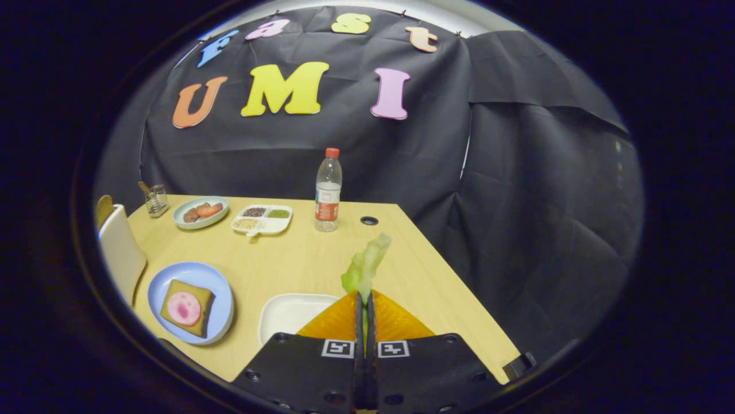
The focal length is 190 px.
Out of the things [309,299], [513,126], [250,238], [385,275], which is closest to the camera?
[309,299]

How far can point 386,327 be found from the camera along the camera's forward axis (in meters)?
0.085

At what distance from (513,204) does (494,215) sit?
110mm

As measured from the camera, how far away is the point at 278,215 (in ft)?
1.645

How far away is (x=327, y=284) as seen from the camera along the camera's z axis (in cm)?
30.7

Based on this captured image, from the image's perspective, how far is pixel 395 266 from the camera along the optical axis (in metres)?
0.390

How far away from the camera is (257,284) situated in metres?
0.262

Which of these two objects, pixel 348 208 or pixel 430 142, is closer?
pixel 348 208

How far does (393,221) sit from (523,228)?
498 mm

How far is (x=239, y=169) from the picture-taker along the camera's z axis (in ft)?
2.111

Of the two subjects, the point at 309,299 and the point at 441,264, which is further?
the point at 441,264

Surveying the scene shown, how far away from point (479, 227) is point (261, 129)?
1073 mm

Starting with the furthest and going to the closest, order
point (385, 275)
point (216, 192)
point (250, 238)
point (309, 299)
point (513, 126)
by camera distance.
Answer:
point (216, 192) > point (513, 126) > point (250, 238) > point (385, 275) > point (309, 299)

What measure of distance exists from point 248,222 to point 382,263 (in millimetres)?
383

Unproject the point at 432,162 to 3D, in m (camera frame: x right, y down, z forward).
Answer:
(0.298, -0.278, 0.871)

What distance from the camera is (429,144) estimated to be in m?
0.831

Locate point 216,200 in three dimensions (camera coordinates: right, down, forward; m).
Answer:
(-0.562, -0.042, 0.485)

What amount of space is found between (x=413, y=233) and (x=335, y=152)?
1.141 feet

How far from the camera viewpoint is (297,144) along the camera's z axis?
69.1 centimetres

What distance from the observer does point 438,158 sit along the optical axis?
33.85 inches

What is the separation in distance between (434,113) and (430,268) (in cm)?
80.5

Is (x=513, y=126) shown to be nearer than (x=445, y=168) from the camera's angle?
Yes

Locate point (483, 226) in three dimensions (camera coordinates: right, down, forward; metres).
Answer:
(0.480, 0.078, 0.701)
